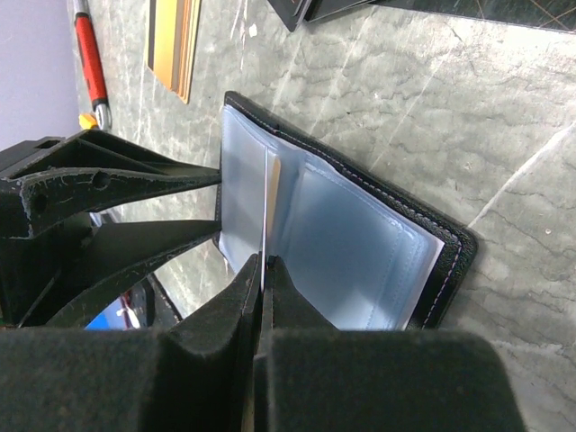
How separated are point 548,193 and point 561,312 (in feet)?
0.10

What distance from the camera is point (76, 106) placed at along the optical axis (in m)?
0.64

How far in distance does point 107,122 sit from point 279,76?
0.35m

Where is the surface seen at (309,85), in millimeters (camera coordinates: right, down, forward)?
(9, -56, 166)

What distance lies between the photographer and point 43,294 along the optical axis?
6.76 inches

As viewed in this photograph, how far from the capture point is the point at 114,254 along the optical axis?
0.20 meters

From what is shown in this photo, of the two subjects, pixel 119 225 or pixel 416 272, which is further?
pixel 119 225

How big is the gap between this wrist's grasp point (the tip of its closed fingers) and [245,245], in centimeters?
7.0

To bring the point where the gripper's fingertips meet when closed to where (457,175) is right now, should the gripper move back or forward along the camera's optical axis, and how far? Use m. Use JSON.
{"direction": "back", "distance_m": 0.030}

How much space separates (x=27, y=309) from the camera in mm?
159

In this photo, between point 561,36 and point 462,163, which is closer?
point 561,36

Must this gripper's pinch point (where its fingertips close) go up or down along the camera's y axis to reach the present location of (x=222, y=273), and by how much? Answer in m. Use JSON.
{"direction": "down", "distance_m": 0.022}

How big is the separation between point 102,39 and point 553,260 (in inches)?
18.76

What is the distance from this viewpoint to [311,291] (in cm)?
17.8

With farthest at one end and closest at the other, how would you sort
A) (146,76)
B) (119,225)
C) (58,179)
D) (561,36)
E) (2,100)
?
(2,100), (146,76), (119,225), (58,179), (561,36)

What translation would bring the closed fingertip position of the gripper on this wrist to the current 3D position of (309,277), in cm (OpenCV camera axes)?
(1.8, 1.0, 2.9)

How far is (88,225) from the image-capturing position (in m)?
0.22

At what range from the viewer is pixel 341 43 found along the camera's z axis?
0.15 meters

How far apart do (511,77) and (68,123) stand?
0.71 metres

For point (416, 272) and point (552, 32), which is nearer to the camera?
point (552, 32)

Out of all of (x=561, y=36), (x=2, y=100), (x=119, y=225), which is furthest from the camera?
(x=2, y=100)

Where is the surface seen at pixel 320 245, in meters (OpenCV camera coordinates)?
(0.014, 0.013, 0.169)

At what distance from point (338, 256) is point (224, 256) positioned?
0.388 feet

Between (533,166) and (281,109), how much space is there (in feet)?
0.37

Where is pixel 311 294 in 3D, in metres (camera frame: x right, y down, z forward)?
(0.011, 0.036, 0.178)

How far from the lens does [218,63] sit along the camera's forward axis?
226 mm

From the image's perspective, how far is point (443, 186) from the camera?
0.12 meters
